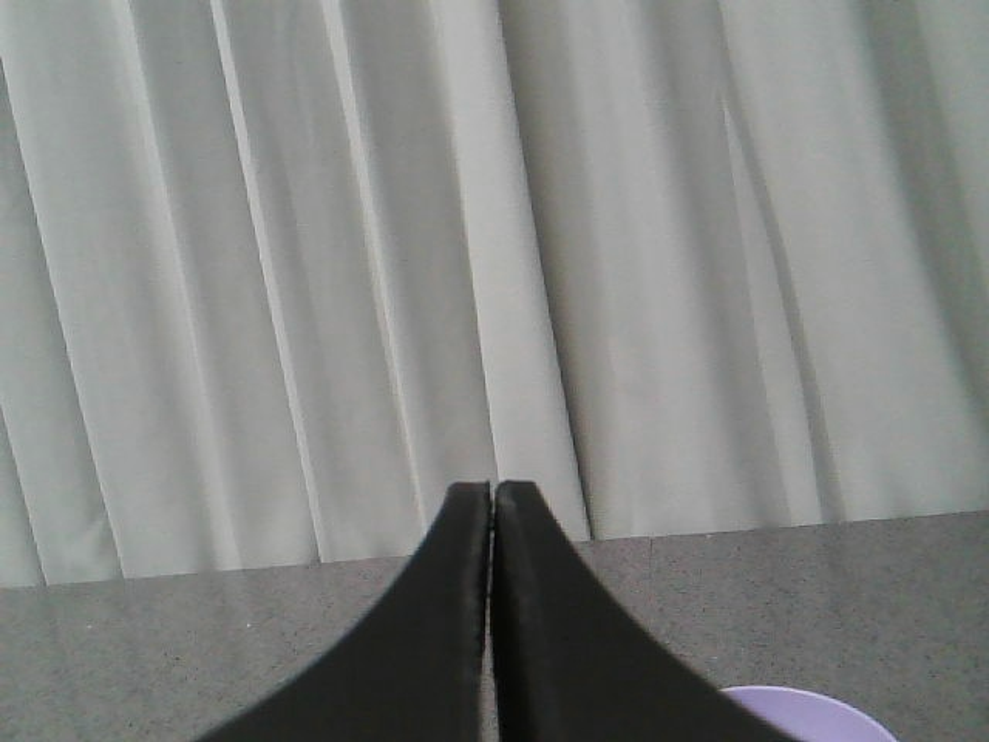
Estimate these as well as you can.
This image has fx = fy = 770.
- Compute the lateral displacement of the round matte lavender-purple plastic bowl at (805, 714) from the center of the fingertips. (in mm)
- The lateral move that lines the hand up with the round matte lavender-purple plastic bowl at (805, 714) is 175 millimeters right.
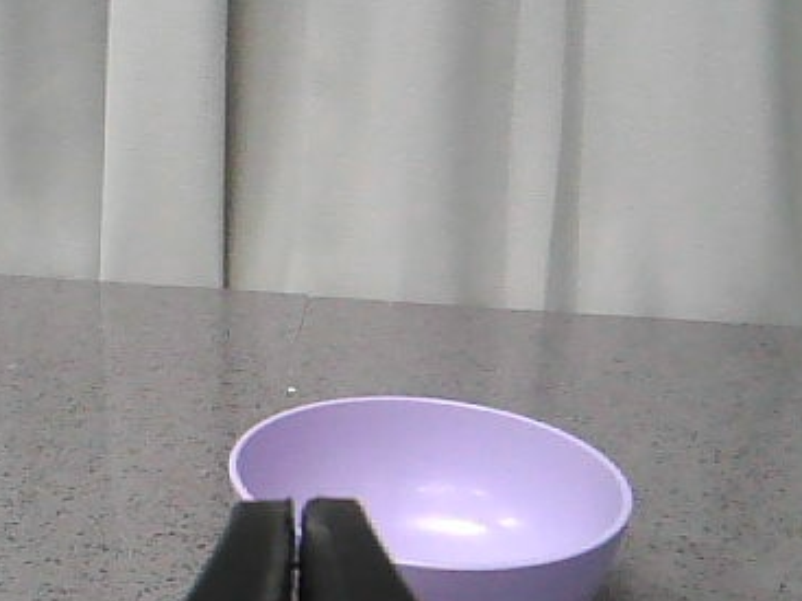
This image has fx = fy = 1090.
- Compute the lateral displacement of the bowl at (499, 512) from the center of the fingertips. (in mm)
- The lateral move that lines the hand up with the bowl at (499, 512) is 76 millimeters right.
